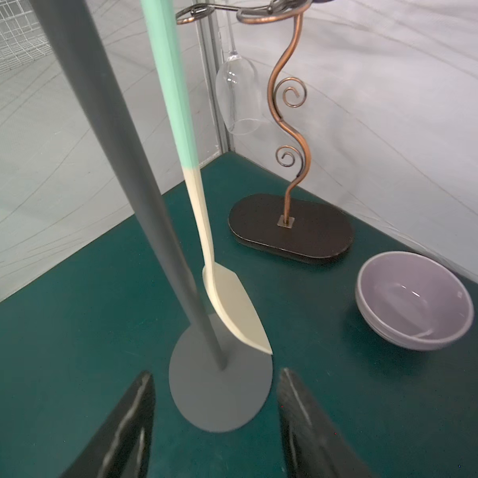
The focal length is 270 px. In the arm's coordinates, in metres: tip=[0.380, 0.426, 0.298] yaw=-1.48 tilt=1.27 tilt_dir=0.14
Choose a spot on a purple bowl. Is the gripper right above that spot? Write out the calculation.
Purple bowl: pixel (414, 299)
Where the gripper would land: below the image
Gap right in the image: about 0.231 m
Gap up in the image: about 0.171 m
Image right, in the arm's axes = (cos(yaw), sin(yaw)) = (cos(-1.48), sin(-1.48)) = (0.091, -0.996)
Image up, in the arm's axes = (-sin(yaw), cos(yaw)) = (0.996, 0.091)
Move = gap right * image right + gap up * image up = 0.231 * (0.091, -0.996) + 0.171 * (0.996, 0.091) = (0.191, -0.215) m
Target = tip + move = (0.380, 0.426) + (0.191, -0.215) = (0.571, 0.211) m
Distance to move = sqrt(0.191^2 + (-0.215)^2) = 0.288 m
Lined up (within 0.02 m)? 0.288 >= 0.02, so no
